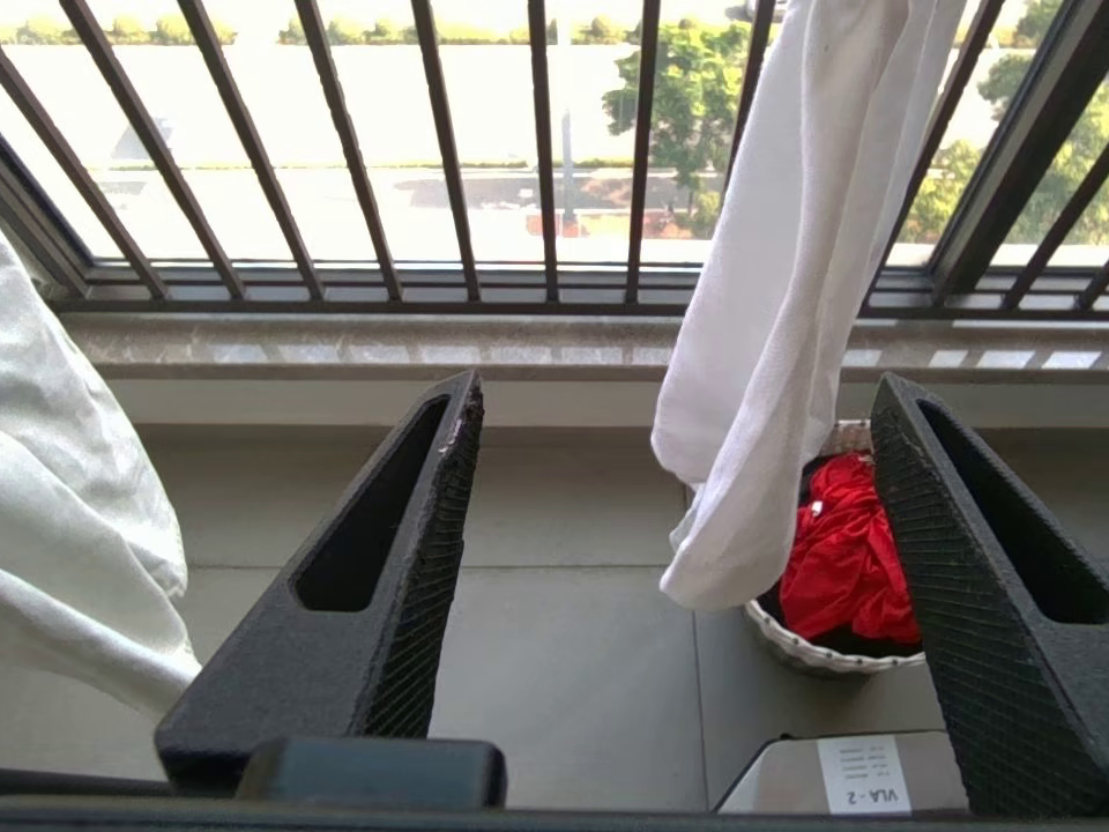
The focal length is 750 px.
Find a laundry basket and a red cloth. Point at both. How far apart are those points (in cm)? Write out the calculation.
Laundry basket: at (813, 660), depth ≈ 101.7 cm
Red cloth: at (845, 587), depth ≈ 99.5 cm
Offset in the image plane ≈ 11.0 cm
Depth offset = 101.7 - 99.5 = 2.2 cm
Straight-line distance = √(offset in the image plane² + depth offset²) = √(11.0² + 2.2²) = 11.2 cm
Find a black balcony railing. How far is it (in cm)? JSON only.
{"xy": [958, 287], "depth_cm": 132.7}
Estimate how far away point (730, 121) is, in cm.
106.7
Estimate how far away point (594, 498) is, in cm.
143.2
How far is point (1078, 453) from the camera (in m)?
1.480
